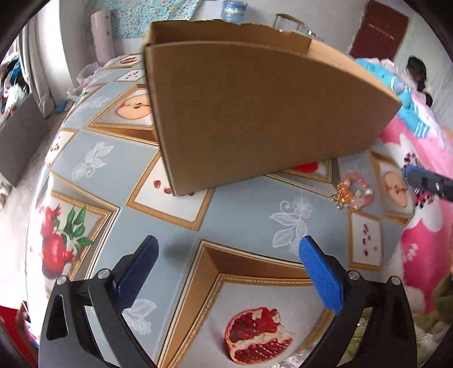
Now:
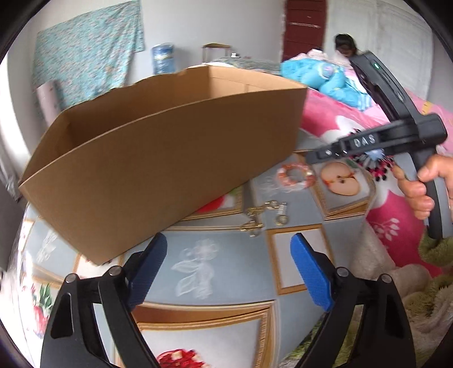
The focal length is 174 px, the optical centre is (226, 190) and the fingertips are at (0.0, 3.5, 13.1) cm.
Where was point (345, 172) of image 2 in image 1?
[400, 185]
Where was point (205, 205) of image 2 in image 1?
[303, 164]
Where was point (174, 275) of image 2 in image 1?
[272, 225]
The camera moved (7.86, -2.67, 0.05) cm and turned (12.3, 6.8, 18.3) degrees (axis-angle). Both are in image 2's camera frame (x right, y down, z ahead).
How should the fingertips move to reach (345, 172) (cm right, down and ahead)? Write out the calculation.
Match in image 1: (400, 185)
Lens distortion: too large to triangulate
Depth by eye ≈ 22.7 cm
Right of the camera ≈ 18.7 cm
Down from the camera ≈ -2.9 cm
From the fingertips = (right, down, depth) - fingertips = (18.7, -2.9, 22.7) - (0.0, 3.5, 13.1) = (18.7, -6.4, 9.6) cm
Between the fingers? no
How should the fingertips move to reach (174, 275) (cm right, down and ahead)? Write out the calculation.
Match in image 1: (272, 225)
Lens distortion: too large to triangulate
Depth by eye ≈ 13.4 cm
Right of the camera ≈ -4.6 cm
Down from the camera ≈ 7.4 cm
From the fingertips = (right, down, depth) - fingertips = (-4.6, 7.4, 13.4) - (0.0, 3.5, 13.1) = (-4.6, 3.9, 0.3) cm
Between the fingers? no
